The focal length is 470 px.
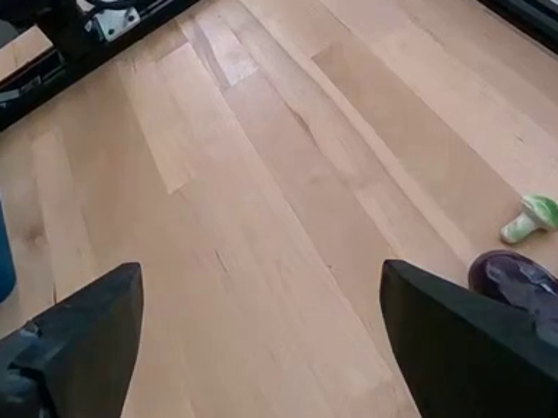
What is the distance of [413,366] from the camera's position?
96 millimetres

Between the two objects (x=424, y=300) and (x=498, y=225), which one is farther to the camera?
(x=498, y=225)

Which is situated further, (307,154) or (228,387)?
(307,154)

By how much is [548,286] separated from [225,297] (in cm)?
21.8

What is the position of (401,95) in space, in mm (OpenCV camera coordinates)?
(104, -99, 426)

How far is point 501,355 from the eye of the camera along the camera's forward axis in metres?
0.07

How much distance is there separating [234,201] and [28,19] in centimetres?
32.5

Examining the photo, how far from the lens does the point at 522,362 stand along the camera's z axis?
0.07m

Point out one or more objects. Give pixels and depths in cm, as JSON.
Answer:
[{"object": "purple eggplant", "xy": [538, 294], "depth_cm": 28.8}]

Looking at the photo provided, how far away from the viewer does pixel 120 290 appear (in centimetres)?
8.6

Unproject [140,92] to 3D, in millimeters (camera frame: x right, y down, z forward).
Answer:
(-165, -138, 536)

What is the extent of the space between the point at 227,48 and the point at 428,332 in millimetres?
492

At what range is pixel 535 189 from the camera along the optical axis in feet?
1.17

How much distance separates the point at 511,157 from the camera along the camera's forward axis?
37.2 centimetres

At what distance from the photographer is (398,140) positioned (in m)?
0.41

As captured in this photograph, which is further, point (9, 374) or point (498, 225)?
point (498, 225)

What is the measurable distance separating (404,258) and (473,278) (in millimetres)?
53

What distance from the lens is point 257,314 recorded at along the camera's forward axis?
1.199 ft
